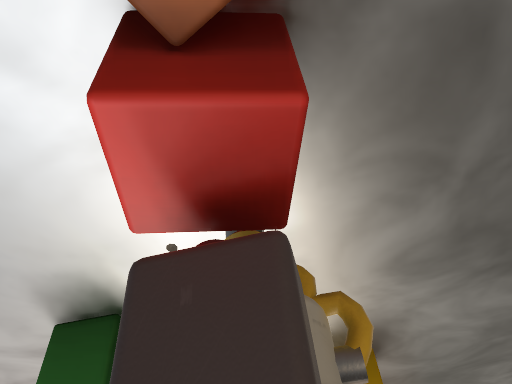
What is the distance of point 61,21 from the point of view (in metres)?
0.090

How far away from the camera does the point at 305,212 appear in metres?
0.151

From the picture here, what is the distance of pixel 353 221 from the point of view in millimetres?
158

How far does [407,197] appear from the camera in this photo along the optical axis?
5.86 inches

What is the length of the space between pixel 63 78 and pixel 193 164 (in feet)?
0.181

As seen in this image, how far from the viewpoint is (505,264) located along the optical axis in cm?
19.6

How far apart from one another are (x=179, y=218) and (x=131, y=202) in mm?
12

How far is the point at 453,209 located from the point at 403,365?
21.4 centimetres

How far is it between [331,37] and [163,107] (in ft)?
0.187

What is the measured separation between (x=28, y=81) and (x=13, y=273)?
0.108 m

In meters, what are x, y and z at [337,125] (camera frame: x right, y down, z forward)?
(0.027, -0.022, 0.119)

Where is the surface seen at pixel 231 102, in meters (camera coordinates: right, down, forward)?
(-0.004, -0.016, 0.064)

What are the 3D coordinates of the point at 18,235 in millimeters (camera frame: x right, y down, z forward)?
(-97, 18, 148)

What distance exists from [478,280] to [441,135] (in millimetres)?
125

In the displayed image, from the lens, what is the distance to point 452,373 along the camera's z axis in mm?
341

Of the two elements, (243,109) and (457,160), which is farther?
(457,160)

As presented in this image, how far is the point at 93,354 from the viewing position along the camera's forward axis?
7.41 inches

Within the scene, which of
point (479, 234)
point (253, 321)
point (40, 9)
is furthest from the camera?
point (479, 234)

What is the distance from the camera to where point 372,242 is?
17.1 cm

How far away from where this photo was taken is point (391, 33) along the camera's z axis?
9.8cm

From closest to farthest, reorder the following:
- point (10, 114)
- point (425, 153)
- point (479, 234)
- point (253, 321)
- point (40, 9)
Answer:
1. point (253, 321)
2. point (40, 9)
3. point (10, 114)
4. point (425, 153)
5. point (479, 234)

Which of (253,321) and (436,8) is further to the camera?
(436,8)

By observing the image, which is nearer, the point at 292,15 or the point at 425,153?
the point at 292,15
